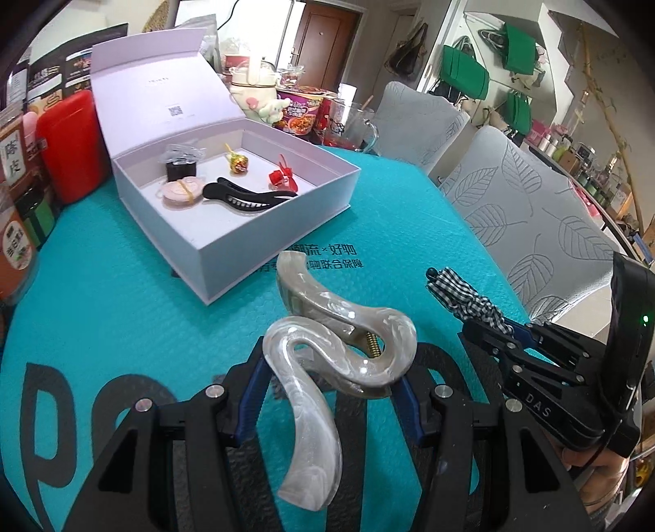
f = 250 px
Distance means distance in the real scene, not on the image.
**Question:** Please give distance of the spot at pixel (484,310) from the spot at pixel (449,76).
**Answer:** 188.1 centimetres

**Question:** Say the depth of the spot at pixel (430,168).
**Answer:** 67.8 centimetres

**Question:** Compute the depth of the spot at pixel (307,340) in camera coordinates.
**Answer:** 9.7 centimetres

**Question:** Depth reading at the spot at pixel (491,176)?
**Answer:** 43.2 centimetres

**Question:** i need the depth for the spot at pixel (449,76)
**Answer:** 116.8 centimetres

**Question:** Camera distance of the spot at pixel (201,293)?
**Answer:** 17.8 centimetres

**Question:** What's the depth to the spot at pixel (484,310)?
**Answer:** 17.1 centimetres

